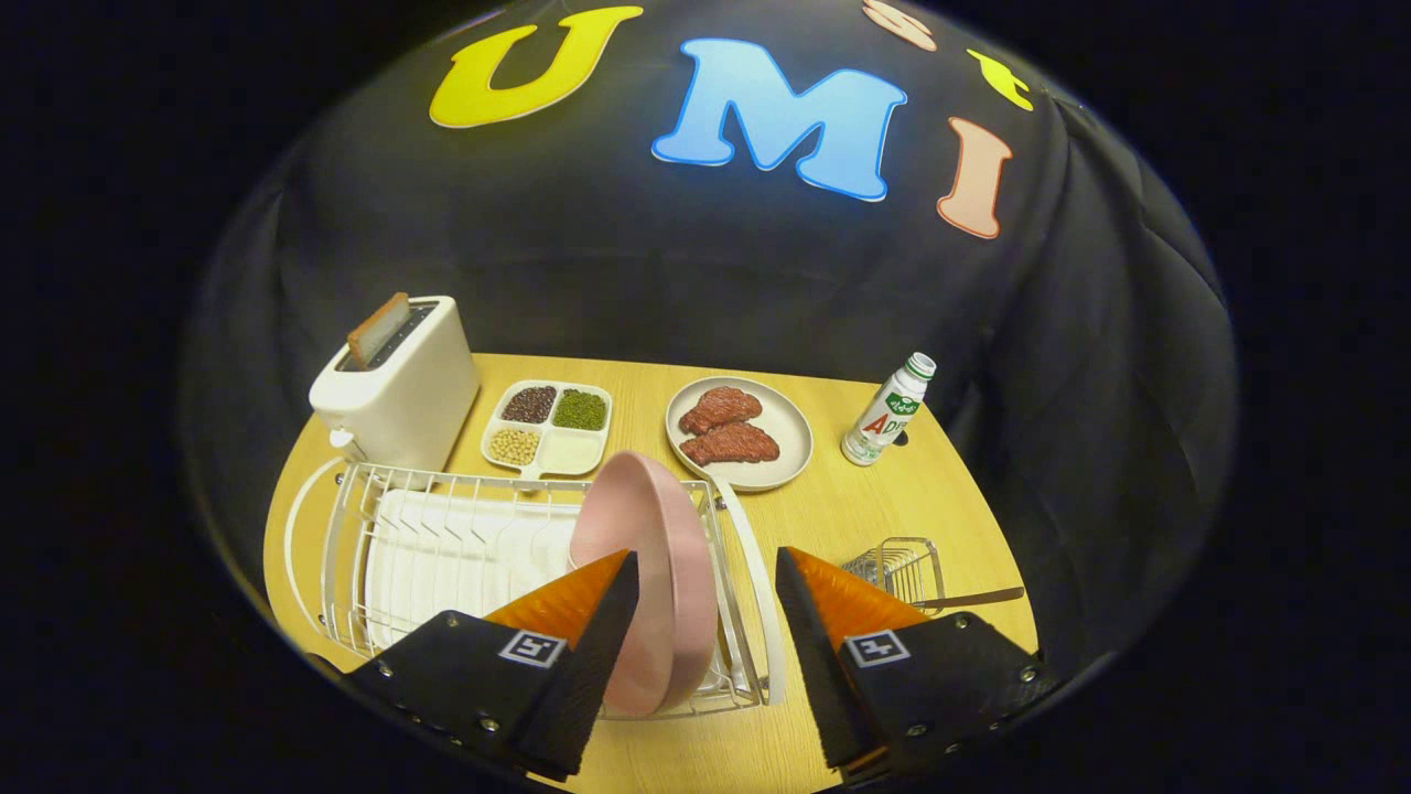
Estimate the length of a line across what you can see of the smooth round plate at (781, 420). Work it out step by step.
Real span ≈ 20.6 cm
Opposite edges: (668, 407), (809, 459)
Span in pixels = sqrt((809 - 668)^2 + (459 - 407)^2) = 150 px
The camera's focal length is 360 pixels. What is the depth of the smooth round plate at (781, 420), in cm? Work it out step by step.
Distance from the camera = focal length * real span / span in pixels = 360 * 20.6 / 150 = 49.4 cm
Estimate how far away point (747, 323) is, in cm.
58.5
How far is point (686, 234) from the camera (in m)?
0.459
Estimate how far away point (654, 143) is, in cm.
34.6
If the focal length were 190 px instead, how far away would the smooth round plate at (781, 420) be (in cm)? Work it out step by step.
Distance from the camera = focal length * real span / span in pixels = 190 * 20.6 / 150 = 26.1 cm
